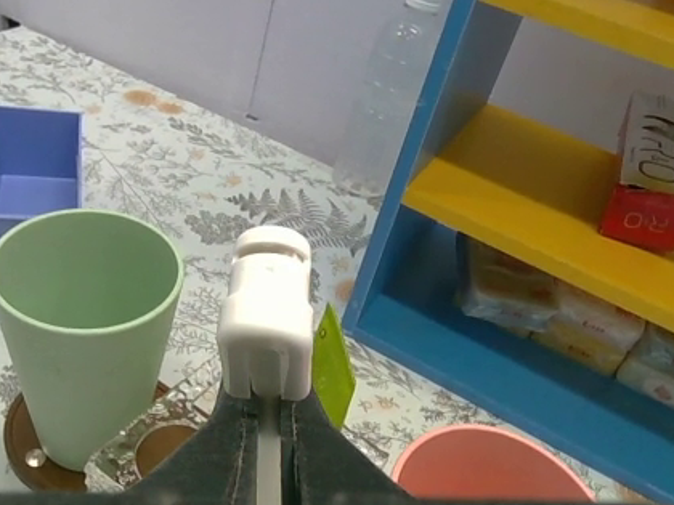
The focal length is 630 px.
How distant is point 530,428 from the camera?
0.473 meters

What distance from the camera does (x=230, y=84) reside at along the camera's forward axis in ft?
2.487

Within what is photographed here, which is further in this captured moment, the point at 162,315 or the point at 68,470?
the point at 68,470

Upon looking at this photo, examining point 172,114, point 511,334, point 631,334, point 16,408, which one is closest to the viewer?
point 16,408

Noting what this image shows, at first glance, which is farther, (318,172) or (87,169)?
(318,172)

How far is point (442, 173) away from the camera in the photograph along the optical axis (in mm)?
456

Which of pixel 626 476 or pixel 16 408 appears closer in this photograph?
pixel 16 408

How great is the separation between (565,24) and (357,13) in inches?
13.91

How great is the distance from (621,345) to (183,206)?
39.7cm

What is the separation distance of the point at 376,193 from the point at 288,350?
594 mm

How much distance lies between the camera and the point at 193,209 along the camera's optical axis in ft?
1.961

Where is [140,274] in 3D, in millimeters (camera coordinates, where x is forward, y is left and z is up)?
(321, 102, -12)

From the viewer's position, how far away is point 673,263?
1.420 ft

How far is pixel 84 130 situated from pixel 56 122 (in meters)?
0.123

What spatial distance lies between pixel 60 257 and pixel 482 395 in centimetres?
32.1

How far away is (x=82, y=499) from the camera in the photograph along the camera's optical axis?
0.105ft

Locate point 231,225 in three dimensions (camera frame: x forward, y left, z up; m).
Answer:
(0.594, 0.100, 0.025)

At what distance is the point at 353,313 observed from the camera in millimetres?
498

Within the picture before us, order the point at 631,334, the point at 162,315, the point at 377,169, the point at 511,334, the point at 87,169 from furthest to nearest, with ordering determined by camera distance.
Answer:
the point at 377,169 → the point at 87,169 → the point at 511,334 → the point at 631,334 → the point at 162,315

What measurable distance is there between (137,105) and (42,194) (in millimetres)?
221

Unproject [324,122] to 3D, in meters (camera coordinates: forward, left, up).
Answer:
(0.732, 0.015, 0.146)

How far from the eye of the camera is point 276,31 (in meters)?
0.705

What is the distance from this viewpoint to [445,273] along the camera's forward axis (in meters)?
0.592
